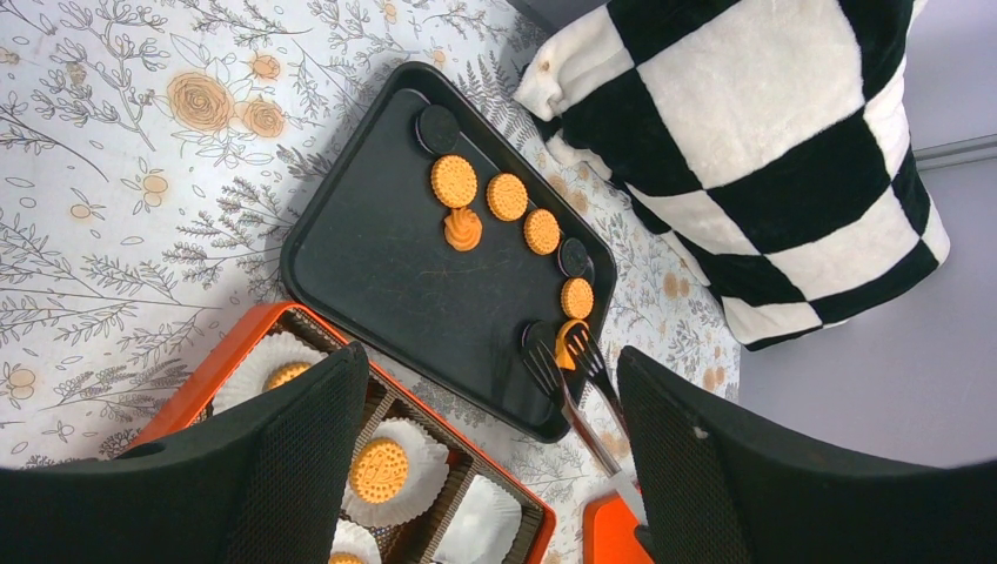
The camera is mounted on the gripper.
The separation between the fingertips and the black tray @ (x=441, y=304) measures 317 millimeters.
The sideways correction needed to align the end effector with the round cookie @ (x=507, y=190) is 8 millimeters to the right.
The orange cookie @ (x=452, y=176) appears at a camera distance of 463 millimeters.
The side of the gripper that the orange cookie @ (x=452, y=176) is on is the left.
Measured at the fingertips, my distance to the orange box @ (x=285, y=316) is 246 millimeters.
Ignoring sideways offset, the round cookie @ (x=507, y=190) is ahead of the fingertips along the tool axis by 319 millimeters.
